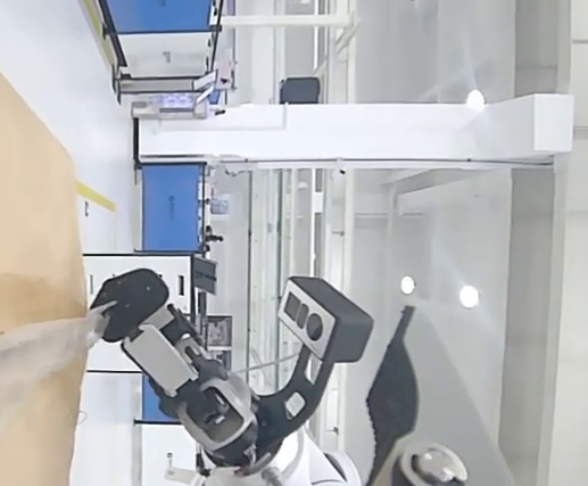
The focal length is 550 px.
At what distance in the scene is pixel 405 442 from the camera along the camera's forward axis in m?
0.089

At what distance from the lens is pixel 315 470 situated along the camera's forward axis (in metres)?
0.439

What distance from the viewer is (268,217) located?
8135 mm

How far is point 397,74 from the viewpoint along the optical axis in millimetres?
7690

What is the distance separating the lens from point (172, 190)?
7.724 metres

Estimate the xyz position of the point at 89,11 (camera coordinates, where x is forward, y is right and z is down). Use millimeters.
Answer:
(4304, -1624, -1910)

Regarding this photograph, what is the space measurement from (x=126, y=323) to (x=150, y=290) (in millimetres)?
26

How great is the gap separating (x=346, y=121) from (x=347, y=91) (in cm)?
61.4

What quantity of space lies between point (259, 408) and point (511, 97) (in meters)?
7.354

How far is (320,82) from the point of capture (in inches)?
305.82

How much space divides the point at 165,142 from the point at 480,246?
4.232m

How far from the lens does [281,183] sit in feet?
26.647

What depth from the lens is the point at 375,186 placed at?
8.120 metres

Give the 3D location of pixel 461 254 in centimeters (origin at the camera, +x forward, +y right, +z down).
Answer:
(787.6, 208.7, 17.1)

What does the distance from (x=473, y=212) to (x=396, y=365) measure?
805.7 centimetres

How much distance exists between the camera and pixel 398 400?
0.104m

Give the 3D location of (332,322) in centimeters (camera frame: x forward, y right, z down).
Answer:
(36.9, 2.4, 5.2)

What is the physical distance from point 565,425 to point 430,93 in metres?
4.203
